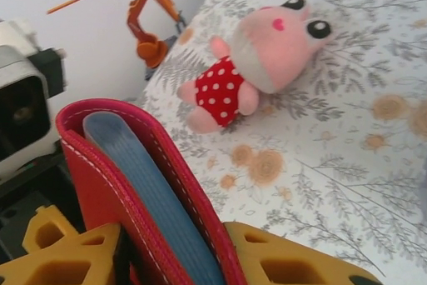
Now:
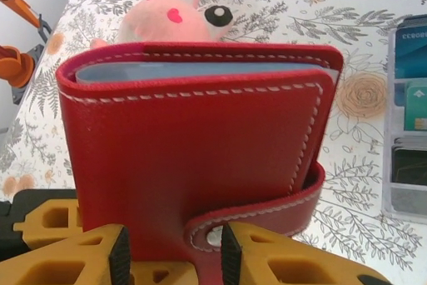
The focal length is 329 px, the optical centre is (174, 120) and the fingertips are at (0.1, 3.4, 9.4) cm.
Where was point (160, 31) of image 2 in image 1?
[263, 35]
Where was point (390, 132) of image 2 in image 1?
out of view
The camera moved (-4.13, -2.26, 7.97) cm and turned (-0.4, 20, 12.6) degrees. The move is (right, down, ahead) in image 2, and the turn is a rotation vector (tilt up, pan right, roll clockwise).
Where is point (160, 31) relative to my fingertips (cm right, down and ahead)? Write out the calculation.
Match in image 1: (263, 35)
Lens distortion: small
With the camera's turn undone = (263, 35) rotated by (0.4, -20, -12.6) degrees = (127, 30)
Parallax in x = 127 − 160 = -33 px
Pixels from centre = 127 − 174 = -47 px
Depth = (focal length × move right − pixels from centre × move ahead) / parallax = (329 × (-4.13) − (-47) × 7.97) / (-33) = (-1358.77 − (-374.59)) / (-33) = -984.18 / (-33) = 29.8 cm
Right of the camera = (x − centre x) × depth / focal length = (160 − 174) × 29.8 / 329 = -1.3 cm
Down from the camera = (y − centre y) × depth / focal length = (31 − 120) × 29.8 / 329 = -8.1 cm
Offset = (right, down, depth) − fingertips = (-1.3, -8.1, 29.8) − (0.1, 3.4, 9.4) = (-1.4, -11.5, 20.4) cm
Is that point where the fingertips would close? no
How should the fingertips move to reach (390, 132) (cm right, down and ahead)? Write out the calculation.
Match in image 1: out of view, so can't triangulate
Depth ≈ 20.9 cm
Right of the camera ≈ 13.9 cm
Down from the camera ≈ 0.8 cm
Offset = (right, down, depth) − fingertips = (13.9, 0.8, 20.9) − (0.1, 3.4, 9.4) = (13.8, -2.6, 11.5) cm
Is that point where the fingertips would close? no
